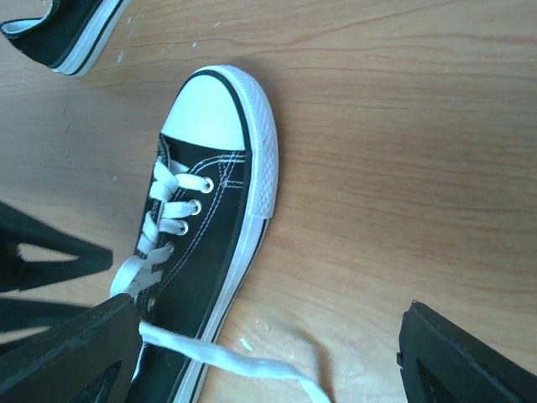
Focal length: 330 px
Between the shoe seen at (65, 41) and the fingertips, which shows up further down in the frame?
In the frame, the fingertips appear further down.

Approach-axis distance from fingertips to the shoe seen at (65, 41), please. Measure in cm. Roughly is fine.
About 28 centimeters.

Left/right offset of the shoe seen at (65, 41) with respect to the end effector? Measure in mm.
From here, 205 millimeters to the left.

